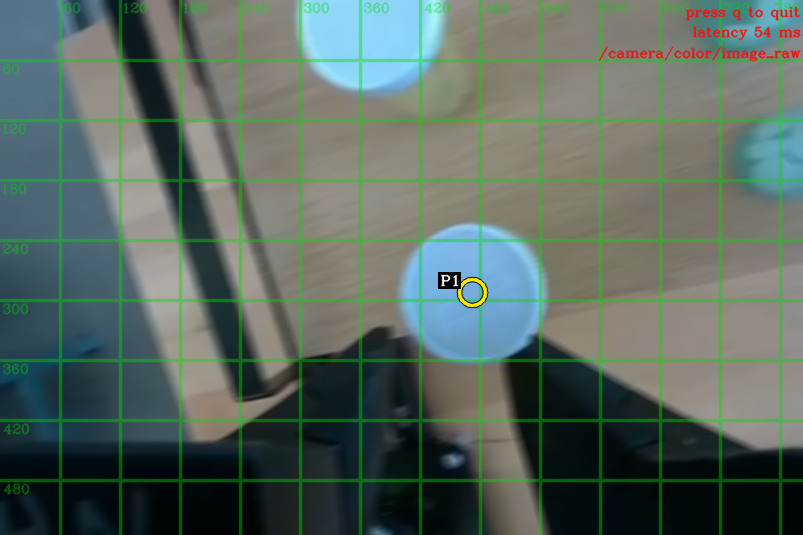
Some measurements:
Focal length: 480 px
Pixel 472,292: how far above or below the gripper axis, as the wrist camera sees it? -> up 1.0in
